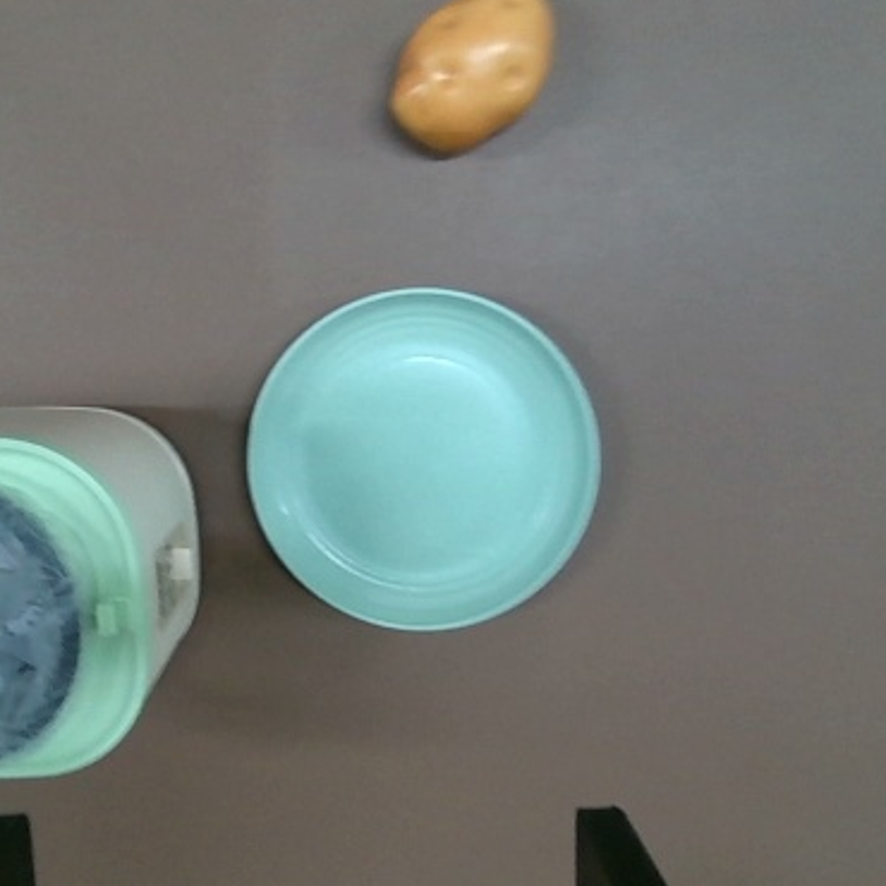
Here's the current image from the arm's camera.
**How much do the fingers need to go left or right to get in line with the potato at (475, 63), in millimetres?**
59 millimetres right, more or less.

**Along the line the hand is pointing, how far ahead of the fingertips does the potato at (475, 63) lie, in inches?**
Estimated 13.1 inches.

